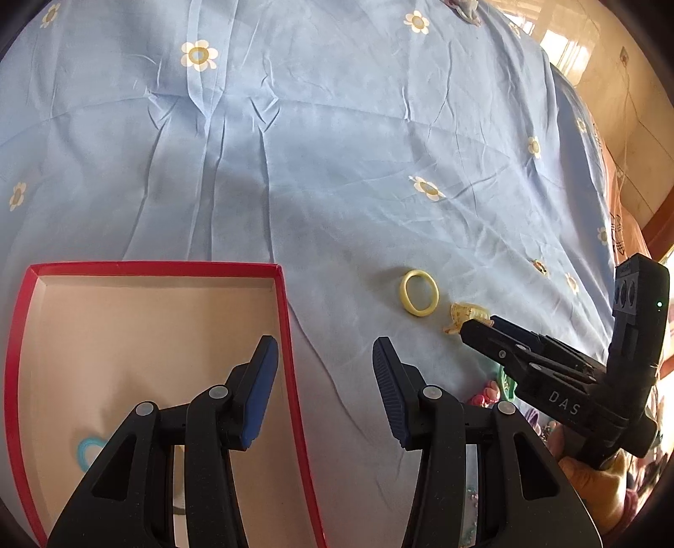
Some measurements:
[request] I'm trying to figure out how much farther back the surface at x=354, y=174 is than the surface at x=364, y=357. Any idea? Tell me briefly.
[reply] About 92 millimetres.
[request] Find the depth of the surface at x=138, y=380. Tell me briefly.
[reply] Looks like 123 millimetres.
[request] What distance separates the surface at x=514, y=206 from the camera? Tell me briefly.
[reply] The surface at x=514, y=206 sits about 348 millimetres away.
[request] Work out how far the surface at x=224, y=304 is from the camera's viewpoint. Tell me briefly.
[reply] About 164 millimetres from the camera.
